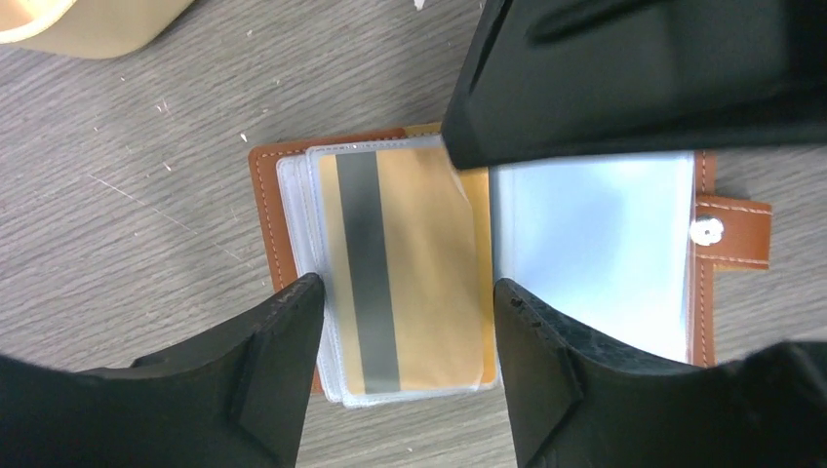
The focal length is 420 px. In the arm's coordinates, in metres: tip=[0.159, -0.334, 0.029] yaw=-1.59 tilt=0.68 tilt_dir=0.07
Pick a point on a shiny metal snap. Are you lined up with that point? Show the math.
Shiny metal snap: at (707, 226)
Going straight down, the gripper lands at: (406, 287)
Error right in the picture ~ 0.098 m
Error up in the picture ~ 0.024 m
Picture right, in the arm's axes = (cos(yaw), sin(yaw)) = (cos(-1.59), sin(-1.59)) = (-0.019, -1.000)
Picture up, in the arm's axes = (-sin(yaw), cos(yaw)) = (1.000, -0.019)
Move = error right * picture right + error up * picture up = 0.098 * (-0.019, -1.000) + 0.024 * (1.000, -0.019) = (0.022, -0.098) m
Target = tip + move = (0.159, -0.334) + (0.022, -0.098) = (0.181, -0.432) m
Distance to move = sqrt(0.022**2 + (-0.098)**2) = 0.100 m
Lined up (within 0.02 m)? 0.100 >= 0.02, so no
